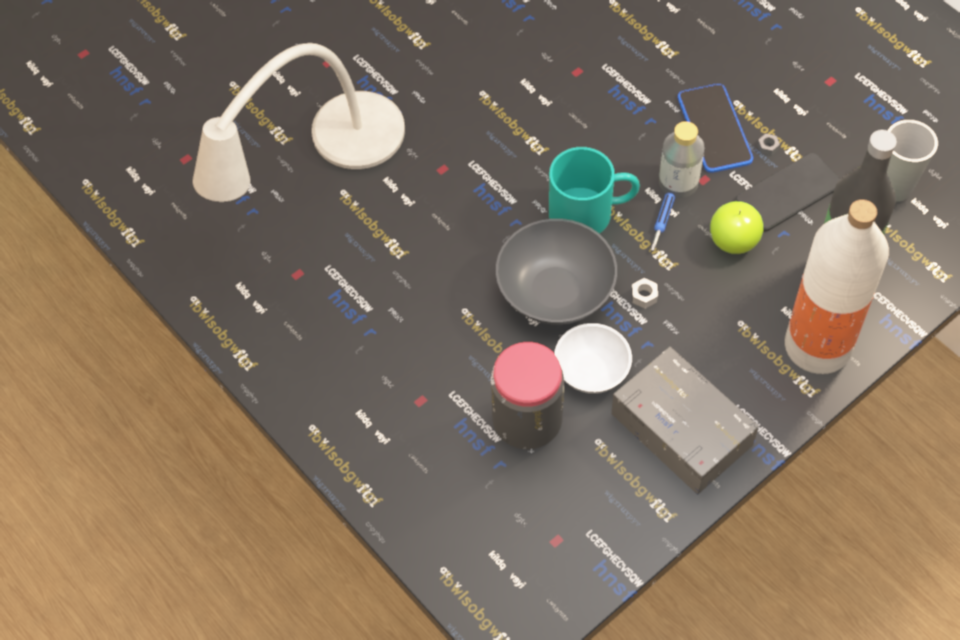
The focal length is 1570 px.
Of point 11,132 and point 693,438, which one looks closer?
point 693,438

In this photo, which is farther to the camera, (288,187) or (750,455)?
(288,187)

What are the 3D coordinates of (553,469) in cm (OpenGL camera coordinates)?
(9.2, -18.8, -197.8)

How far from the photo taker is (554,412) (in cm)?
192.8

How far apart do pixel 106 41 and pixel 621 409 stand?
3.197 ft

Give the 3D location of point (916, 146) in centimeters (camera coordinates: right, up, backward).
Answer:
(59.0, 23.5, -213.0)

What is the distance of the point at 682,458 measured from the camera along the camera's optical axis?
192.1 cm

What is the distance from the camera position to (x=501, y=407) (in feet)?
6.284

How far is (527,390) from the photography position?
6.192 ft

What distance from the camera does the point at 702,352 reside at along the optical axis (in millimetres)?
2057

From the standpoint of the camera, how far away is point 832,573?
268.9 cm

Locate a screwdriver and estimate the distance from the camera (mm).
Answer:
(663, 217), 2147 mm

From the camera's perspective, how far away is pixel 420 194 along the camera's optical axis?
2.192m

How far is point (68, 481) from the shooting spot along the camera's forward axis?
2.809 metres

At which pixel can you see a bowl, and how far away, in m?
(593, 358), 2.051 m

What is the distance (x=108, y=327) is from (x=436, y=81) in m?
0.996

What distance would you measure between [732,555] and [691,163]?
34.32 inches

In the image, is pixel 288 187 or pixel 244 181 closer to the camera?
pixel 244 181

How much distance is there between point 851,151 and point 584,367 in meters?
0.515
